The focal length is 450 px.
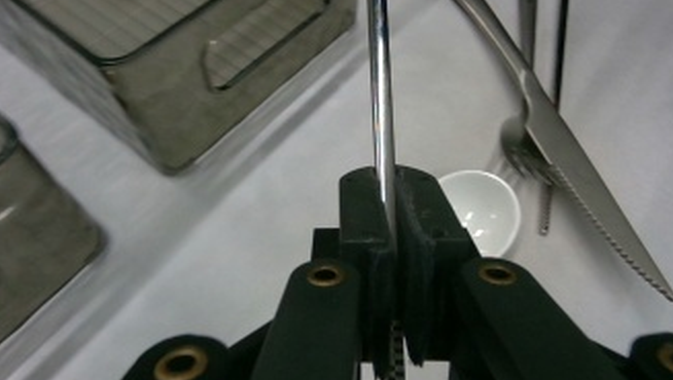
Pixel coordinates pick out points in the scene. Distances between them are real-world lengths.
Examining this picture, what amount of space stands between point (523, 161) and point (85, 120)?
0.223 m

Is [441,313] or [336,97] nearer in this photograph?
[441,313]

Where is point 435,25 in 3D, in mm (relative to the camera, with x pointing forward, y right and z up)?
(272, 61, 103)

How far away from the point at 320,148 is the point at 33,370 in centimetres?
14.8

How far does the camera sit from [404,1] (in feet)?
0.929

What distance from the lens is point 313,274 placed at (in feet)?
0.241

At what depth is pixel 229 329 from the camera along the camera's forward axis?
7.16 inches

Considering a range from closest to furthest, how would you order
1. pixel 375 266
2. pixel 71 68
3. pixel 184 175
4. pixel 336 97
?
pixel 375 266, pixel 71 68, pixel 184 175, pixel 336 97

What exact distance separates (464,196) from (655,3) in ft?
0.739

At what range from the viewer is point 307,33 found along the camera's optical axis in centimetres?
22.9

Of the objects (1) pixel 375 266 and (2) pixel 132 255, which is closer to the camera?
(1) pixel 375 266

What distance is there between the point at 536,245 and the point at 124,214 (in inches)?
7.39

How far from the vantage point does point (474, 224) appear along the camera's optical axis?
0.194m

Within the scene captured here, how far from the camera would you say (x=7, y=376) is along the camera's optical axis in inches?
6.73

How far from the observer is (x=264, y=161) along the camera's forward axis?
22.1 cm

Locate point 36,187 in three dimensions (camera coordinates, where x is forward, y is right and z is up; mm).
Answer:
(146, -97, 1)

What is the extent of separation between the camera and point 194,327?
18.2cm
